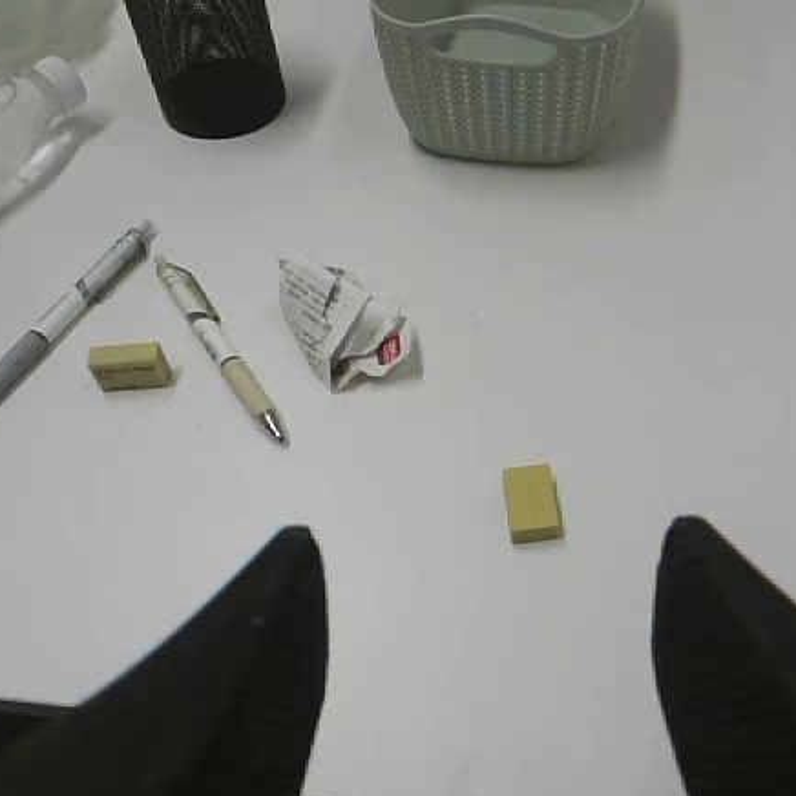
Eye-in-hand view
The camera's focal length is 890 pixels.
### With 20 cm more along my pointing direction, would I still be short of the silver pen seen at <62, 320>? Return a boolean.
true

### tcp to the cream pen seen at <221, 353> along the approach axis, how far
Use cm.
31.2 cm

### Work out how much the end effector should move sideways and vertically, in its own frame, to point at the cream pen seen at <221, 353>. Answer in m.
0.127 m left, then 0.085 m down

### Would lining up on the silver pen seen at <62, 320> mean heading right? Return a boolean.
false

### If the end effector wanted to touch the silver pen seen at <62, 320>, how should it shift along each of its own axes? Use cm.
21.1 cm left, then 7.7 cm down, then 33.8 cm forward

